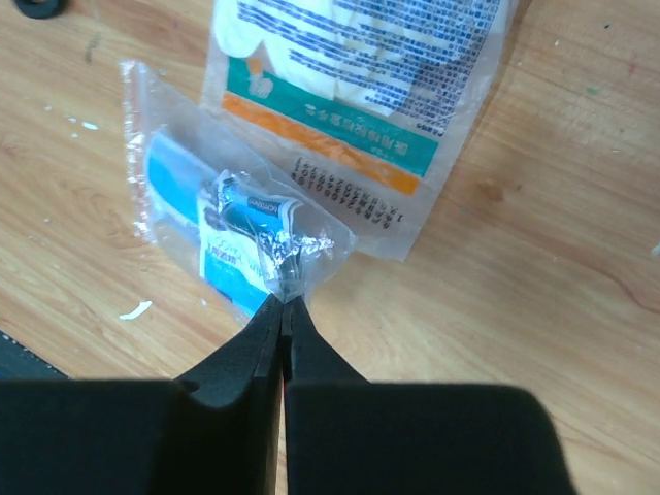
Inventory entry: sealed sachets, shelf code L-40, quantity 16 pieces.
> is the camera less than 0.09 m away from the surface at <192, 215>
No
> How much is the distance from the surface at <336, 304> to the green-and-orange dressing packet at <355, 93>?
0.089 m
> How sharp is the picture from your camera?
It is a bit soft and grainy, so the small printed text is hard to read.
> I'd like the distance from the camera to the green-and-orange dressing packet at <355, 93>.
0.144 m
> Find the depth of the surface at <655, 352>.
0.152 m
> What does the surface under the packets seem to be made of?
Wood or wood-effect laminate
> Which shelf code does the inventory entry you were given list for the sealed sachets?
The sealed sachets are listed under shelf code L-40.
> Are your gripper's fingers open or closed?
Closed, or nearly so
